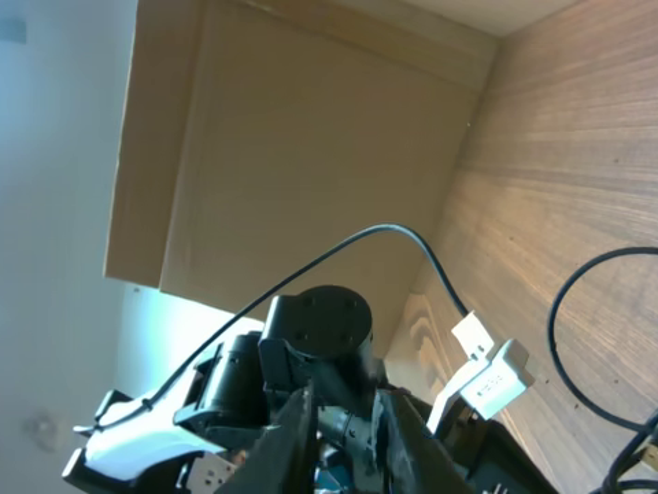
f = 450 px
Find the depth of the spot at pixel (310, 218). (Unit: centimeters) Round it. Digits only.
104
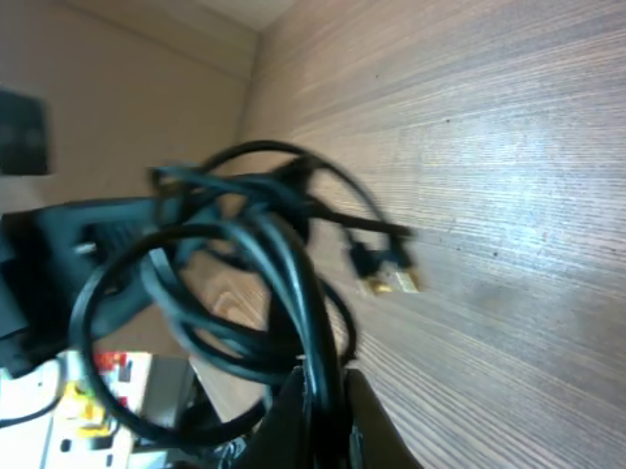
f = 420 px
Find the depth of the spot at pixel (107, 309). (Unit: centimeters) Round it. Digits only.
20
